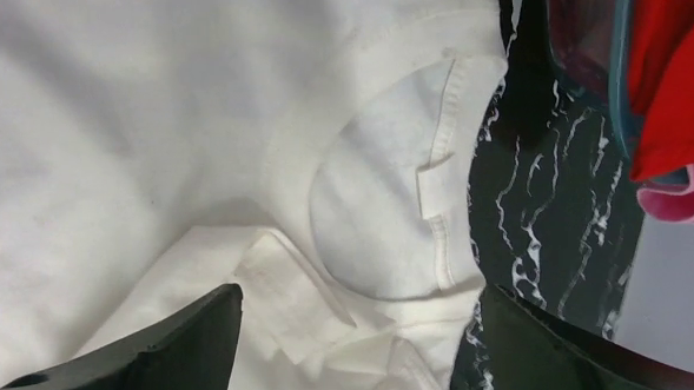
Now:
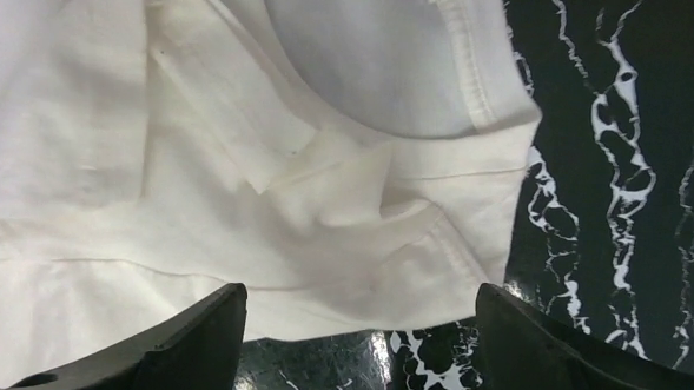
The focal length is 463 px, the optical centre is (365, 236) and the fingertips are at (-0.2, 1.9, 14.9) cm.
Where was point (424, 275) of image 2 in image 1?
out of view
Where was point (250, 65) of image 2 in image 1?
[304, 281]
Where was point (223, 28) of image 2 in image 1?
[285, 256]
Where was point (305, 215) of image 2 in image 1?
[321, 368]
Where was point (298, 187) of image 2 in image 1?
[321, 353]
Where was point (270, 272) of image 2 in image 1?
out of view
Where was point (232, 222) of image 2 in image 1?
[273, 389]
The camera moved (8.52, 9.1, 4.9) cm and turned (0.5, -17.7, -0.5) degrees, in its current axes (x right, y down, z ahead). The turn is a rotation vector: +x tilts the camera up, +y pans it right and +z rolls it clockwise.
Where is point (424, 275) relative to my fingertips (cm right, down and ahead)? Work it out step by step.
In image 1: out of view, so can't triangulate
Depth by eye ≈ 23.0 cm
Right of the camera = (x − centre x) × depth / focal length = (424 − 365) × 23.0 / 463 = 2.9 cm
Down from the camera = (y − centre y) × depth / focal length = (275 − 236) × 23.0 / 463 = 1.9 cm
Offset = (right, down, depth) − fingertips = (2.9, 1.9, 23.0) − (-0.2, 1.9, 14.9) = (3.1, 0.0, 8.1) cm
Between the fingers? no
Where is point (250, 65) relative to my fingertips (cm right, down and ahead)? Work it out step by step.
In image 1: (304, 281)
Lens distortion: small
Corrected for the turn = (304, 281) rotated by (-0.5, 17.7, 0.5) degrees = (448, 286)
Shift in y = 286 − 65 = 221 px
Pixels from centre = 286 − 236 = 50 px
Depth = (focal length × move down − pixels from centre × move ahead) / shift = (463 × 9.1 − 50 × 4.9) / 221 = (4213.3 − 245) / 221 = 3968.3 / 221 = 18.0 cm
Right of the camera = (x − centre x) × depth / focal length = (250 − 365) × 18.0 / 463 = -4.5 cm
Down from the camera = (y − centre y) × depth / focal length = (65 − 236) × 18.0 / 463 = -6.6 cm
Offset = (right, down, depth) − fingertips = (-4.5, -6.6, 18.0) − (-0.2, 1.9, 14.9) = (-4.3, -8.5, 3.1) cm
Between the fingers? no
